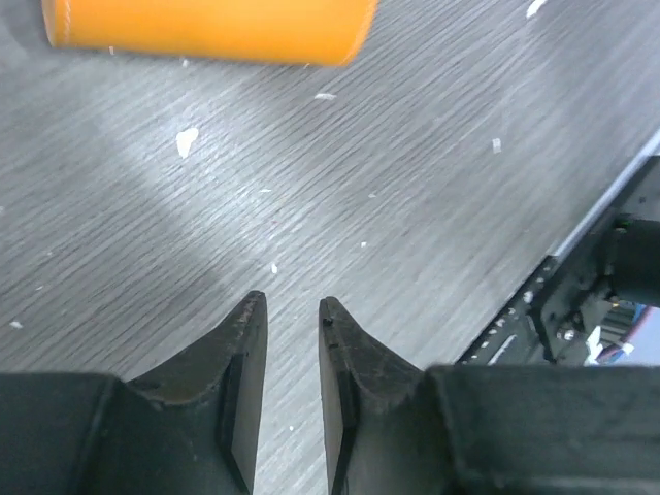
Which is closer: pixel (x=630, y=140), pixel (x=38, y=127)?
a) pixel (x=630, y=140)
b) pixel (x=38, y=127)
b)
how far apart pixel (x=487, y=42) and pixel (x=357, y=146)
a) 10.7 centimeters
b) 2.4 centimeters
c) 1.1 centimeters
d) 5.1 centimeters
a)
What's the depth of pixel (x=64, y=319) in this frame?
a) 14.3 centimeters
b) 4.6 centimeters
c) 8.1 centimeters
a)
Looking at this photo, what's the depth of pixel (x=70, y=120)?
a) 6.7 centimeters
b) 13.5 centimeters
b)
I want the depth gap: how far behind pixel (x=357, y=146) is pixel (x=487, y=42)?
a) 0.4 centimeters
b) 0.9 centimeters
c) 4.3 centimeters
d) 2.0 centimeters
c)
